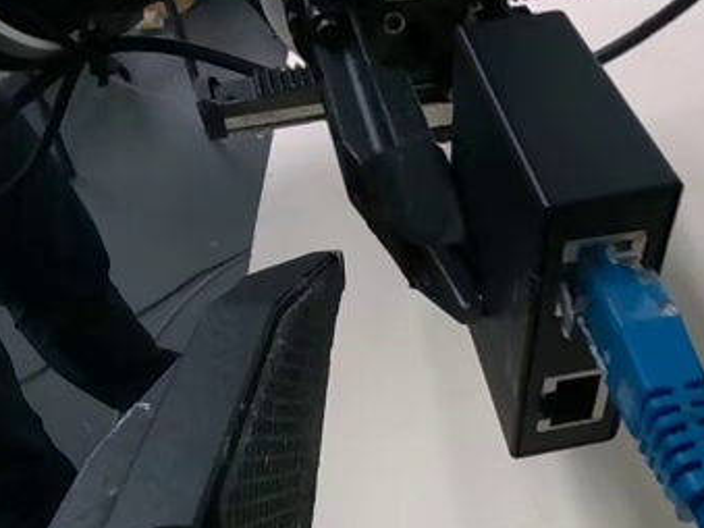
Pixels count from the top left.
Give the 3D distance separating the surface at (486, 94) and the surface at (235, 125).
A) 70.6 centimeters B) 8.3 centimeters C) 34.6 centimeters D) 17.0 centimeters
B
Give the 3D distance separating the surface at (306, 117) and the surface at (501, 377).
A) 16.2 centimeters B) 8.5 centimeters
B
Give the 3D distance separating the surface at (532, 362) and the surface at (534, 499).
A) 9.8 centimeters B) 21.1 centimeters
A
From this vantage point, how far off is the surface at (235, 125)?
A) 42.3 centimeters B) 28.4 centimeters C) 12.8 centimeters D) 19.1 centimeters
D
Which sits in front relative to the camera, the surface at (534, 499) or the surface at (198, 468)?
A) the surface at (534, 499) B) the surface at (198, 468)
B
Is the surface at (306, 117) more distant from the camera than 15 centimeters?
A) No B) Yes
B
